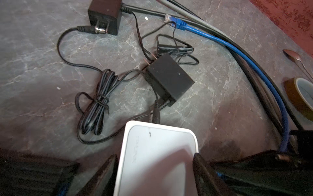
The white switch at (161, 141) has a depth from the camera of 9.6 centimetres.
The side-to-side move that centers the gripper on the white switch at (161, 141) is 0.6 centimetres right.
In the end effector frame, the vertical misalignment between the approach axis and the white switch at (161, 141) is 1.3 centimetres up.
